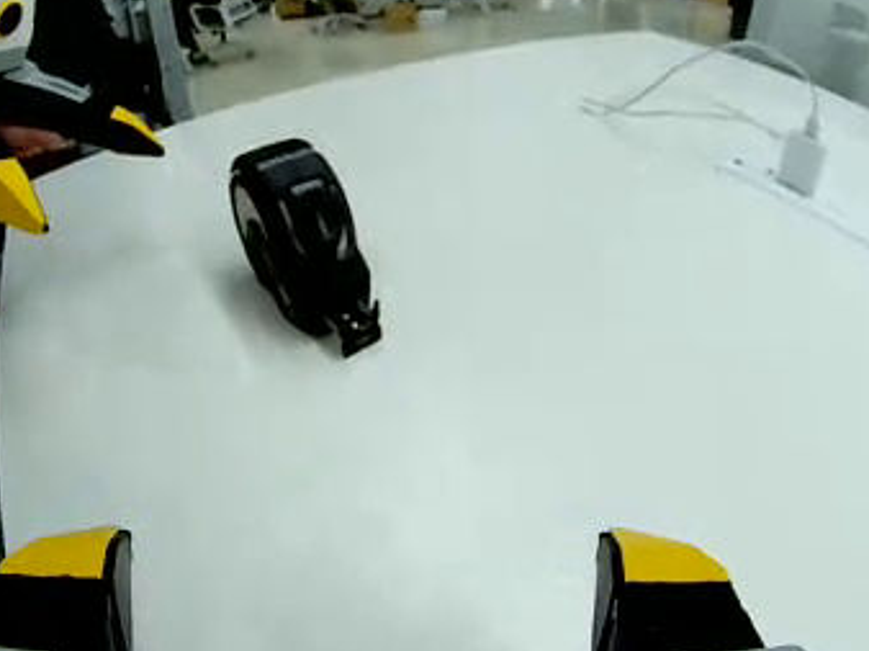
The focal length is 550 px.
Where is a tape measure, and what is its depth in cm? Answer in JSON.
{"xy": [291, 209], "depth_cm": 25.8}
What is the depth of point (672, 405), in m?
0.209
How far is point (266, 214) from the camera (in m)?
0.269
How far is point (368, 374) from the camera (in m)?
0.245
